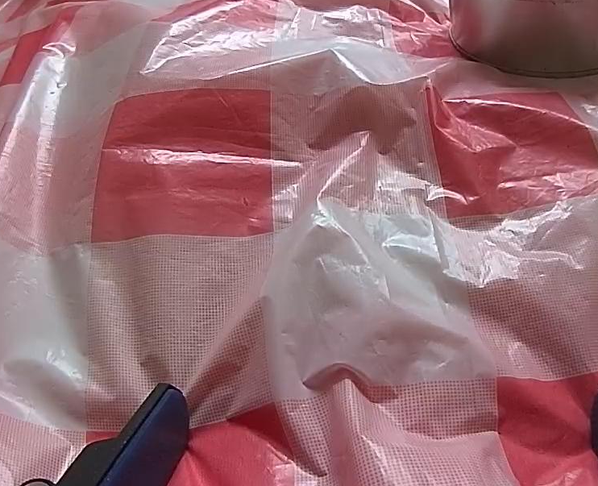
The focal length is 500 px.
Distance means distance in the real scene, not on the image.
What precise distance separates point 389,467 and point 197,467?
44mm

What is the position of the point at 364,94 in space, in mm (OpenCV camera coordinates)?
(22, -52, 167)

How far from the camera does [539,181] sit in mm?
144

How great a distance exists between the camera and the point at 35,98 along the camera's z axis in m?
0.184

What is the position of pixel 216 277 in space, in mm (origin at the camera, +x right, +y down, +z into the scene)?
(-22, 9, 132)

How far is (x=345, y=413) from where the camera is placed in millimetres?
103

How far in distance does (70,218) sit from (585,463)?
0.517 feet

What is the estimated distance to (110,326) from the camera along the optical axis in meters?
0.129

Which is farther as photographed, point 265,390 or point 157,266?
point 157,266

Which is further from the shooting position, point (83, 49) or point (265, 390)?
point (83, 49)

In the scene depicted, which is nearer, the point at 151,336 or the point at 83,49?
the point at 151,336

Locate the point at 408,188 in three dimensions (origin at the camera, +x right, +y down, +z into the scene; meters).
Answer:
(0.033, -0.017, 0.150)

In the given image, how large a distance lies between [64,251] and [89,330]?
28 mm

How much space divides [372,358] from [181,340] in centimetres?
4.8

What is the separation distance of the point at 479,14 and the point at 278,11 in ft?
0.300

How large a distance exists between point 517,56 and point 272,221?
13.7 centimetres

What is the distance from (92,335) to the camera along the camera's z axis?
127mm

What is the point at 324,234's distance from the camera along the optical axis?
13.3cm

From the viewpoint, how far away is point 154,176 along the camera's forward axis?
0.152 metres

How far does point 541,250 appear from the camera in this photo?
0.422ft

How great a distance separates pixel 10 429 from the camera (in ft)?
0.355

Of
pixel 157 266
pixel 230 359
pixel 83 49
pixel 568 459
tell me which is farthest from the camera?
pixel 83 49

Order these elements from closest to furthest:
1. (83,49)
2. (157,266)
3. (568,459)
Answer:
(568,459)
(157,266)
(83,49)
